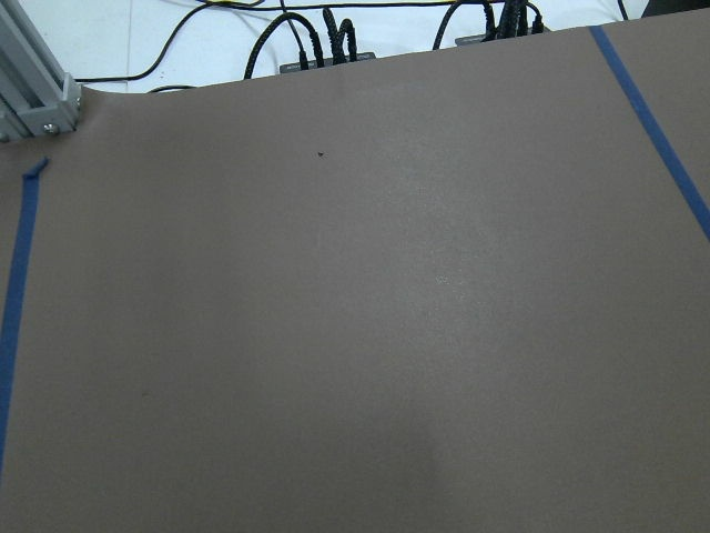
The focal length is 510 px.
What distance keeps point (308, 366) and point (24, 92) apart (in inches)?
9.60

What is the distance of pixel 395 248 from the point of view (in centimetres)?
30.0

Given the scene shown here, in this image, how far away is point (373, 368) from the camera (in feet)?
0.873

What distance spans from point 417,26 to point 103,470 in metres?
0.497

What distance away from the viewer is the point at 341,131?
344 millimetres

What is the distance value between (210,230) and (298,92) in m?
0.123

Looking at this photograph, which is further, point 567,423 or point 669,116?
point 669,116

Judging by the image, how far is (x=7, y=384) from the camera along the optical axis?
0.883 ft

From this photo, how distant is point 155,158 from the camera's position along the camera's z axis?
1.109ft

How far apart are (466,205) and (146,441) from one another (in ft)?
0.715

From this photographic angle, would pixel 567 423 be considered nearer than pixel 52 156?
Yes

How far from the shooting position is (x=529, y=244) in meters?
0.297

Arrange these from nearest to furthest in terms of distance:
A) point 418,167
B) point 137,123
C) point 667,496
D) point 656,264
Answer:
point 667,496 < point 656,264 < point 418,167 < point 137,123

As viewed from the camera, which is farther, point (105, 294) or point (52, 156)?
point (52, 156)

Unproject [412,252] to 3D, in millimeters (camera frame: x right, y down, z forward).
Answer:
(32, -7, 298)

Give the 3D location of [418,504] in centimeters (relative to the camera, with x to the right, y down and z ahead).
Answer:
(2.9, 11.0, 23.5)

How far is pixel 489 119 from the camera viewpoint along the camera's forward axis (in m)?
0.344

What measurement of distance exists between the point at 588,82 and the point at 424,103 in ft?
0.379

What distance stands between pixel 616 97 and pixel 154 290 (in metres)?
0.324

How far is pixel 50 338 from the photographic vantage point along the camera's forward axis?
28.1cm

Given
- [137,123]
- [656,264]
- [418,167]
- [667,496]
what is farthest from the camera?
[137,123]

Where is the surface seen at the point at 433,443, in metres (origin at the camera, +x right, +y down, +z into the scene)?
(0.037, 0.086, 0.247)

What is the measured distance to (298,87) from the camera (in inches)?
14.37
